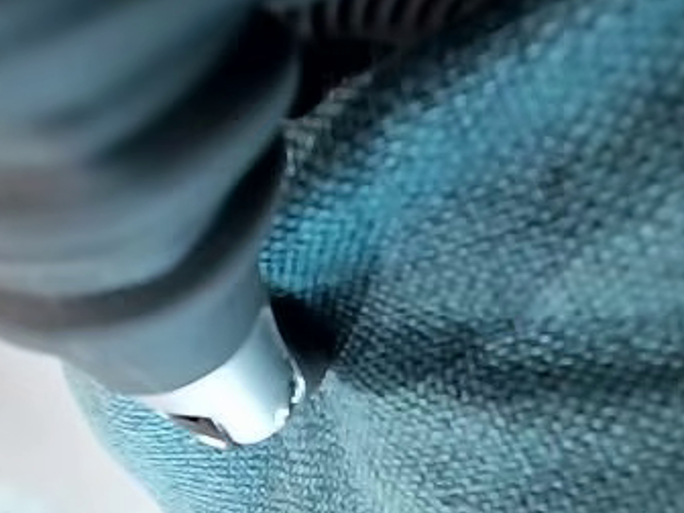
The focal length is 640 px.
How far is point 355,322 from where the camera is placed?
4.23 inches

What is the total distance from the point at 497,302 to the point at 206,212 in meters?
0.05

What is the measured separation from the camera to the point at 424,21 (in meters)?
0.09

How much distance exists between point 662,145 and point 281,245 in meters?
0.05

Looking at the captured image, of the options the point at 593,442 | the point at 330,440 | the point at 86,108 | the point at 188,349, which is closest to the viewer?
the point at 86,108

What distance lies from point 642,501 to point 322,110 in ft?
0.24

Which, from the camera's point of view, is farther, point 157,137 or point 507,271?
point 507,271

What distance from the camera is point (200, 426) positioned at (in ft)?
0.33

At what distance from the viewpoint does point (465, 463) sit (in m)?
0.10

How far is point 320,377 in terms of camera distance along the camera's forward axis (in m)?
0.11

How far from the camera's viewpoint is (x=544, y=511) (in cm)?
10.0

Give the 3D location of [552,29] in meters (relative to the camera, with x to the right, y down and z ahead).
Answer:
(0.024, -0.025, 0.084)

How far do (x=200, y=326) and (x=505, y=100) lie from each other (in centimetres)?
4.9

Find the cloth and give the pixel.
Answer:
(630,389)

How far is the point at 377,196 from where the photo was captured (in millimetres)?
98

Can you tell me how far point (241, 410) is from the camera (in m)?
0.09

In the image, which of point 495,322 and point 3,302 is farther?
point 495,322

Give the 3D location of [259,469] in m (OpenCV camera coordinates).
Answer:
(-0.017, 0.044, 0.126)
